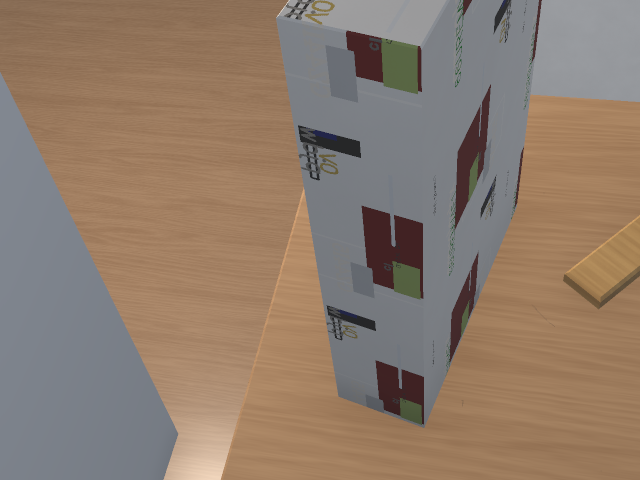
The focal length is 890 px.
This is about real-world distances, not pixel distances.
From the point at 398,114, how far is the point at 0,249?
61.8 centimetres

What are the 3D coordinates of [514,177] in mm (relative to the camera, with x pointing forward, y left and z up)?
(581, -127, 41)

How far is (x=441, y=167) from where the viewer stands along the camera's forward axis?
0.383m

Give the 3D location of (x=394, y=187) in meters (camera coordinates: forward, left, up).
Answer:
(0.370, -0.031, 0.022)

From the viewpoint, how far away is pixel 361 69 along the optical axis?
12.81 inches

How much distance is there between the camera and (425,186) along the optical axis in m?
0.366

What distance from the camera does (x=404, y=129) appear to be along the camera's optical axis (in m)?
0.340

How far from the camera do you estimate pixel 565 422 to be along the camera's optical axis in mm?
526

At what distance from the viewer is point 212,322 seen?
5.024ft

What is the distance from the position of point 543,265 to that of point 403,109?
0.976 ft

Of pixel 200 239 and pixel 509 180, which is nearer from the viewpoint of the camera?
pixel 509 180

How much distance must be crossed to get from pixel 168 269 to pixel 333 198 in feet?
4.106

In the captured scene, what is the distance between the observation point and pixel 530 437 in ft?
1.714

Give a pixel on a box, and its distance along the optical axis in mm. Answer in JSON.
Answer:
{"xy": [406, 175], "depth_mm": 360}

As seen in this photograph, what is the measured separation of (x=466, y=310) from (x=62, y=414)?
618 mm

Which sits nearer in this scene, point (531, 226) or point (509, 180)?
point (509, 180)

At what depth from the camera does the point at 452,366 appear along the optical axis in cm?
55.6

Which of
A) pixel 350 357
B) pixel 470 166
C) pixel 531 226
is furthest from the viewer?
pixel 531 226
